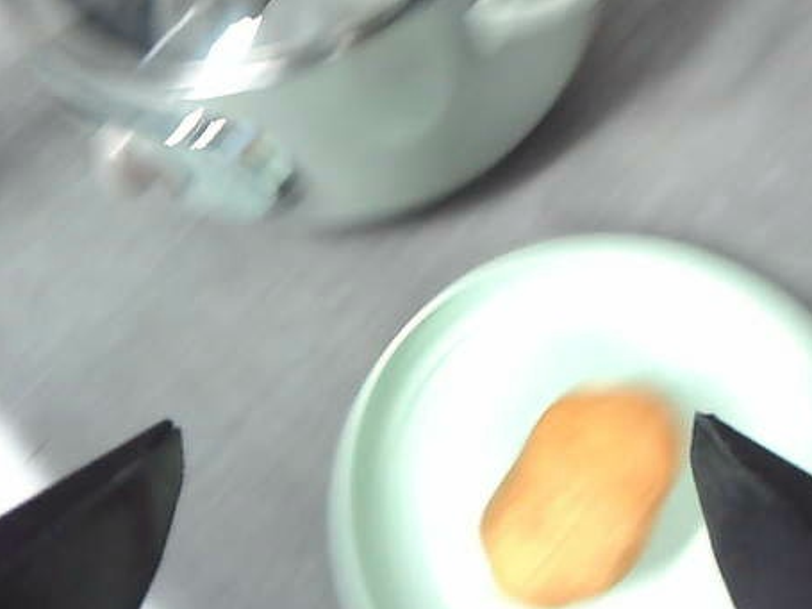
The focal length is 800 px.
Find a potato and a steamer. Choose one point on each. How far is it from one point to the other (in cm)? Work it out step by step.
Potato: pixel (582, 495), depth ≈ 26.6 cm
Steamer: pixel (389, 93), depth ≈ 28.8 cm
Difference in the image plane ≈ 15.1 cm
Depth difference = 28.8 - 26.6 = 2.2 cm
Total distance = sqrt(difference in the image plane^2 + depth difference^2) = sqrt(15.1^2 + 2.2^2) = 15.3 cm
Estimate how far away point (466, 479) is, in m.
0.332
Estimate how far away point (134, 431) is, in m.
0.384
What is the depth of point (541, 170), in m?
0.379
